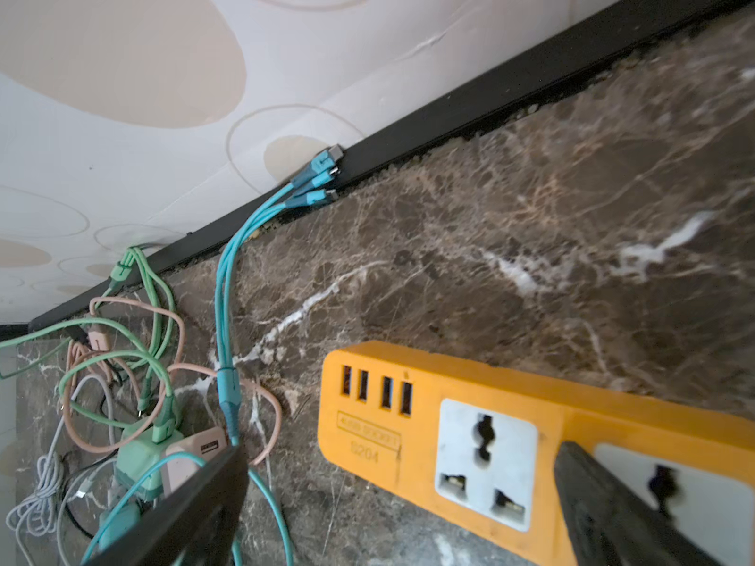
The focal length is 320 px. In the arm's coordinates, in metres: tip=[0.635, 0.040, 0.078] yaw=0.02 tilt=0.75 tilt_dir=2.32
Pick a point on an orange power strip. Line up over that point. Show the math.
Orange power strip: at (449, 429)
Spot straight below the gripper: (441, 425)
Gap right in the picture: about 0.004 m
Gap up in the picture: about -0.001 m
Picture right, in the arm's axes = (cos(yaw), sin(yaw)) = (cos(0.02), sin(0.02)) = (1.000, 0.020)
Picture up, in the arm's axes = (-sin(yaw), cos(yaw)) = (-0.020, 1.000)
Move = gap right * picture right + gap up * picture up = 0.004 * (1.000, 0.020) + (-0.001) * (-0.020, 1.000) = (0.004, -0.001) m
Goal = tip + move = (0.635, 0.040) + (0.004, -0.001) = (0.639, 0.039) m
Distance to move = sqrt(0.004^2 + (-0.001)^2) = 0.004 m
Lined up before moving (within 0.02 m)? 0.004 < 0.02, so yes
